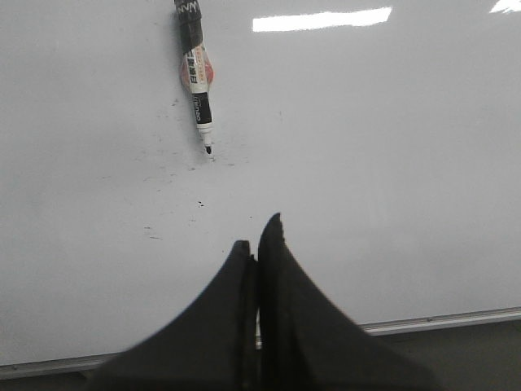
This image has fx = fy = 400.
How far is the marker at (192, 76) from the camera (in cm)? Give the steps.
Actual size ~ 2.8 cm
Edge pixels: (181, 78), (212, 75)
Apparent size = sqrt((212 - 181)**2 + (78 - 75)**2) = 31 px
Distance from the camera = focal length * actual size / apparent size = 400 * 2.8 / 31 = 36.1 cm
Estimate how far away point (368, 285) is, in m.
0.461
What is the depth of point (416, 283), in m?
0.464
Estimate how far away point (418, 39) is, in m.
0.380
